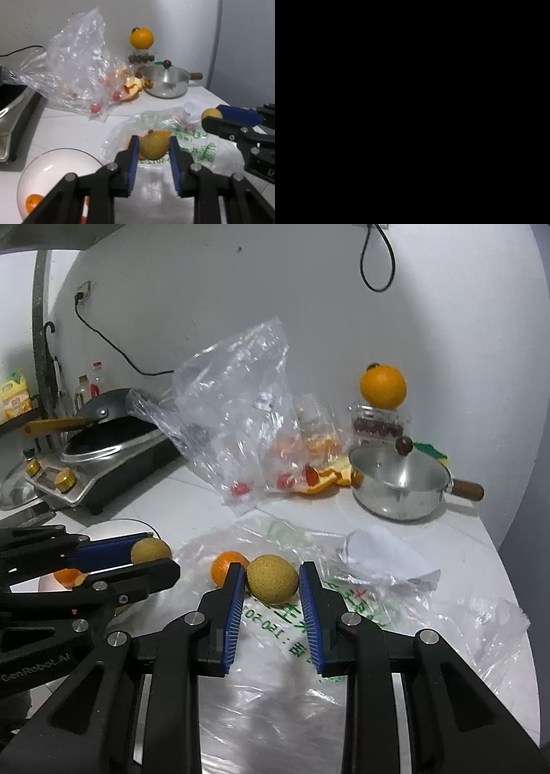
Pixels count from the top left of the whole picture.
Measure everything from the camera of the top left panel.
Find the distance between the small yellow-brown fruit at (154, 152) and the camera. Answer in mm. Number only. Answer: 109
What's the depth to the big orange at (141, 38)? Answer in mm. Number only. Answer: 484
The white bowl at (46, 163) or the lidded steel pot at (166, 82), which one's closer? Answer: white bowl
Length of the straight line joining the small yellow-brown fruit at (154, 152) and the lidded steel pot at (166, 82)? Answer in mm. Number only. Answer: 324
